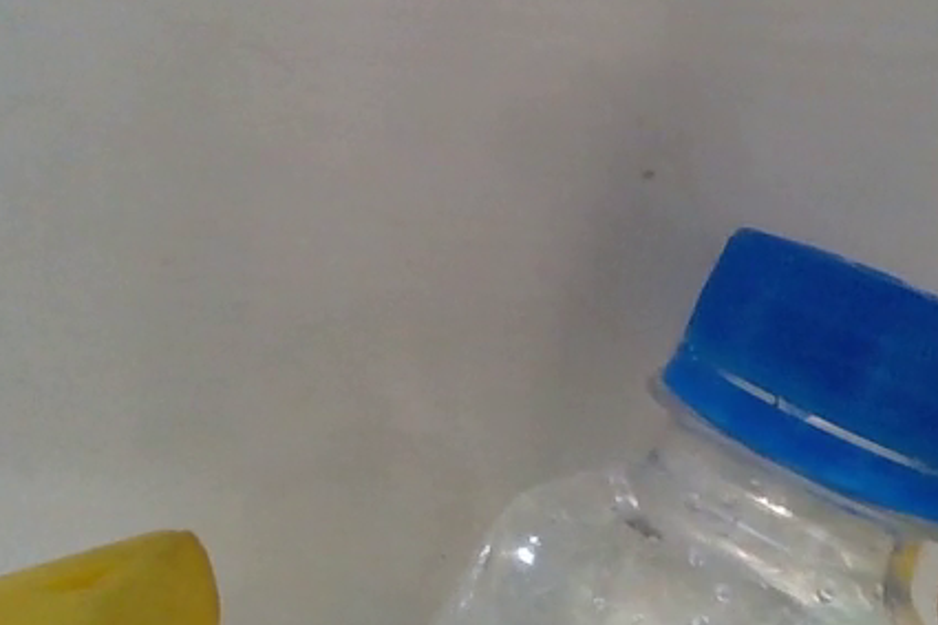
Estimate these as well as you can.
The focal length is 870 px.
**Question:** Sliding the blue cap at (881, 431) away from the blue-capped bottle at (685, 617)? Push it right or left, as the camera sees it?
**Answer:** right

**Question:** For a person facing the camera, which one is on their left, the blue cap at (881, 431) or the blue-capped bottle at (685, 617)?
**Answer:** the blue cap

